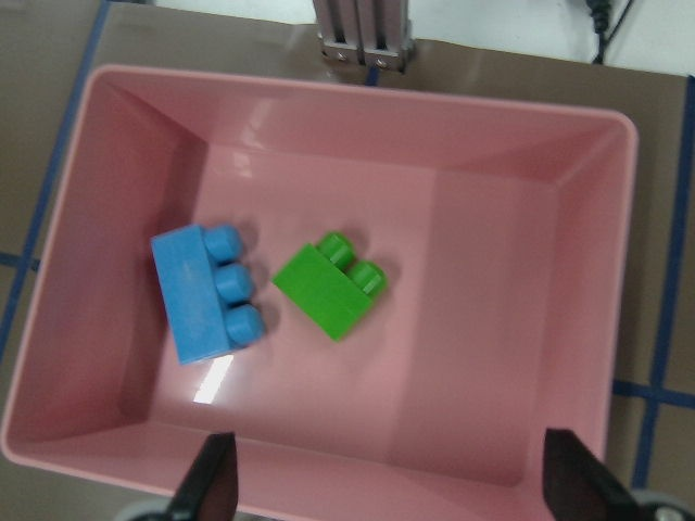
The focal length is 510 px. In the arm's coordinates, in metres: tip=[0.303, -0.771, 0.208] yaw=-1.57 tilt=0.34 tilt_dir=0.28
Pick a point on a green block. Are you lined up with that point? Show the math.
Green block: pixel (333, 293)
Spot straight below the gripper: (397, 401)
Gap right in the image ≈ -0.040 m
Gap up in the image ≈ 0.074 m
Image right, in the arm's axes = (cos(yaw), sin(yaw)) = (cos(-1.57), sin(-1.57)) = (0.001, -1.000)
Image up, in the arm's axes = (-sin(yaw), cos(yaw)) = (1.000, 0.001)
Move = gap right * image right + gap up * image up = -0.040 * (0.001, -1.000) + 0.074 * (1.000, 0.001) = (0.074, 0.040) m
New position = tip + move = (0.303, -0.771) + (0.074, 0.040) = (0.377, -0.731) m
Length of the move = sqrt(0.074^2 + 0.040^2) = 0.084 m
Lined up (within 0.02 m)? 0.084 >= 0.02, so no
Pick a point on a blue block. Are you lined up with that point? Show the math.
Blue block: pixel (206, 288)
Spot straight below the gripper: (397, 401)
Gap right in the image ≈ -0.131 m
Gap up in the image ≈ 0.081 m
Image right, in the arm's axes = (cos(yaw), sin(yaw)) = (cos(-1.57), sin(-1.57)) = (0.001, -1.000)
Image up, in the arm's axes = (-sin(yaw), cos(yaw)) = (1.000, 0.001)
Move = gap right * image right + gap up * image up = -0.131 * (0.001, -1.000) + 0.081 * (1.000, 0.001) = (0.081, 0.131) m
New position = tip + move = (0.303, -0.771) + (0.081, 0.131) = (0.384, -0.640) m
Length of the move = sqrt(0.081^2 + 0.131^2) = 0.154 m
Lined up (within 0.02 m)? 0.154 >= 0.02, so no
